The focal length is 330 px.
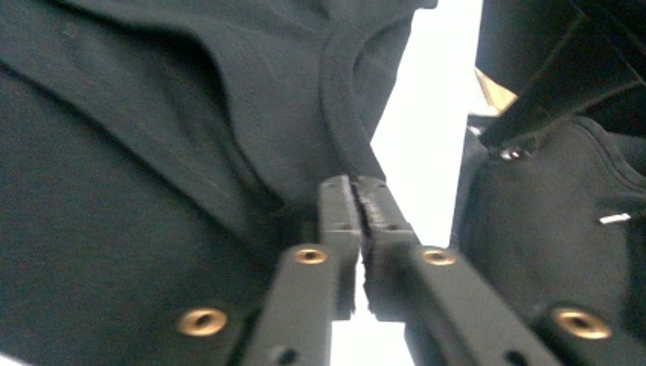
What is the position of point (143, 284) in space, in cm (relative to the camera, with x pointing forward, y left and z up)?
(10.2, 5.6, -3.1)

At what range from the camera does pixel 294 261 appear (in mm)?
70

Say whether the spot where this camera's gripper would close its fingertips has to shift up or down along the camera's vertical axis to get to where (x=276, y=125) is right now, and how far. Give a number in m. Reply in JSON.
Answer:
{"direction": "up", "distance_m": 0.031}

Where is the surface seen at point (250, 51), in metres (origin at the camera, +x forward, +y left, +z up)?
(0.147, 0.032, 0.059)

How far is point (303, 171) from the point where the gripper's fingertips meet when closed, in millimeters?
28

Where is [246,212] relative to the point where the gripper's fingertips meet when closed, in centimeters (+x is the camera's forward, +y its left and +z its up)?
(-1.0, 3.4, -0.2)

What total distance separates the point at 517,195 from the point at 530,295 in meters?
0.08

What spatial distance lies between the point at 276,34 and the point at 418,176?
0.11 metres

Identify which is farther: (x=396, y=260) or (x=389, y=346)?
(x=389, y=346)

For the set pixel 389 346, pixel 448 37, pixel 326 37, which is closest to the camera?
pixel 389 346

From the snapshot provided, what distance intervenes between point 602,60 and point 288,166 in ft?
1.43

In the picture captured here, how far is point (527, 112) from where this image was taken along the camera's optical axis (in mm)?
451

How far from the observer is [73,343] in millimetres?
89

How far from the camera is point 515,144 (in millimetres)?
298

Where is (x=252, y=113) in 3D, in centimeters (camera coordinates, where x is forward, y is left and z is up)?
(12.7, 2.7, 2.7)

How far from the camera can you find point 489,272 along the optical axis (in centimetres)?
22.4

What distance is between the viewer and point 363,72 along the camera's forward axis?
191 millimetres

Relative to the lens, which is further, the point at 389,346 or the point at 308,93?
the point at 308,93

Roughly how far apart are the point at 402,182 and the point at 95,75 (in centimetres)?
14.3

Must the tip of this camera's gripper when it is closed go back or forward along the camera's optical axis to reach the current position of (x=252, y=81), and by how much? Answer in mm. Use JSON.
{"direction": "forward", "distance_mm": 22}

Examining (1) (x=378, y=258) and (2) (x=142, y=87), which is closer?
(1) (x=378, y=258)

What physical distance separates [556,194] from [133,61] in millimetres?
286

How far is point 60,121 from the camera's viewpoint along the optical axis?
109 millimetres

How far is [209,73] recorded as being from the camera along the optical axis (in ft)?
0.41

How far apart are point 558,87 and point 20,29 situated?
51.2 centimetres

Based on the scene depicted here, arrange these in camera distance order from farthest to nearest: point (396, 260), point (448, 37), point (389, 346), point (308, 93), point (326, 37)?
point (448, 37)
point (326, 37)
point (308, 93)
point (389, 346)
point (396, 260)

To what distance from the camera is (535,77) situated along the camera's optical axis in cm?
43.3
